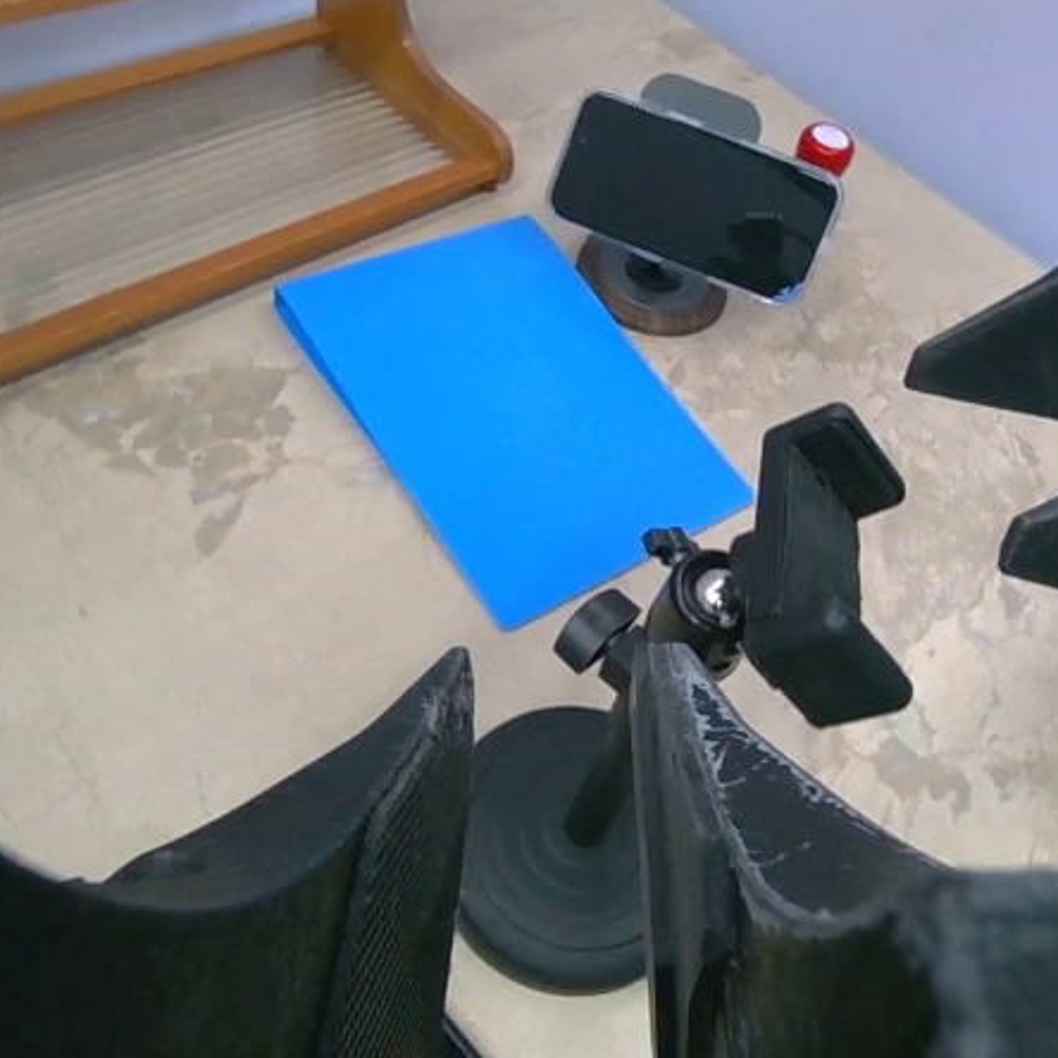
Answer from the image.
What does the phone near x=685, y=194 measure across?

7.0 cm wide.

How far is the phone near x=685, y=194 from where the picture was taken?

That's 54.5 cm.

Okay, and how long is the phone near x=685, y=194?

I'd put the phone near x=685, y=194 at 14.6 cm.

